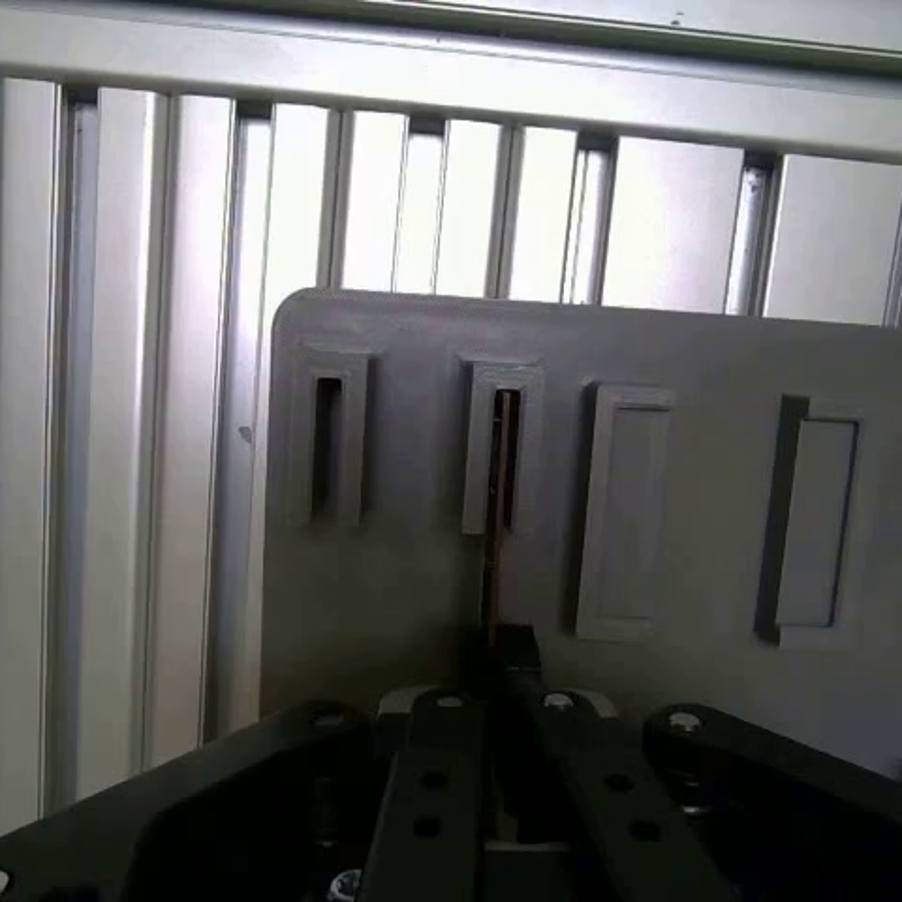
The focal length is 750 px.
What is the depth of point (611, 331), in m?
0.166
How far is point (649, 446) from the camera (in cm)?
16.3
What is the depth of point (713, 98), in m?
0.170
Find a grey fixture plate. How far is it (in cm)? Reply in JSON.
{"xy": [882, 643], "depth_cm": 17.9}
